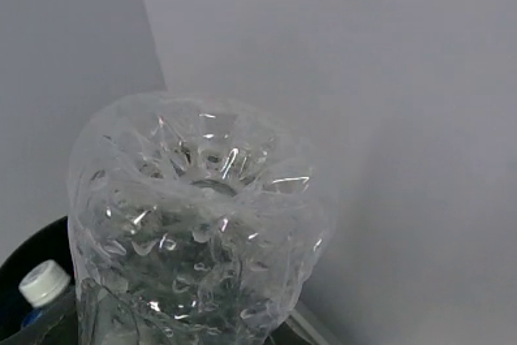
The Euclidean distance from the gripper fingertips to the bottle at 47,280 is 0.210 m.
